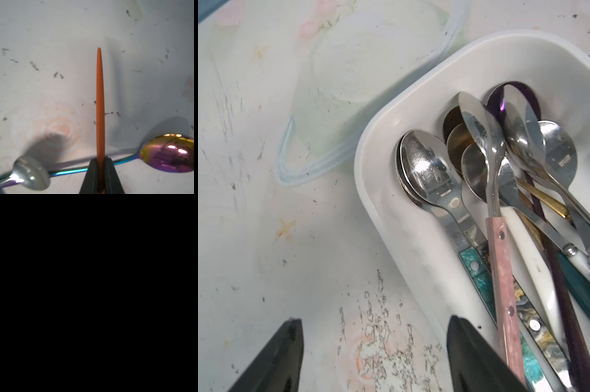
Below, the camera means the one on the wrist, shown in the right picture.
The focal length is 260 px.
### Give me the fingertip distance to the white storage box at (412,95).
14.5cm

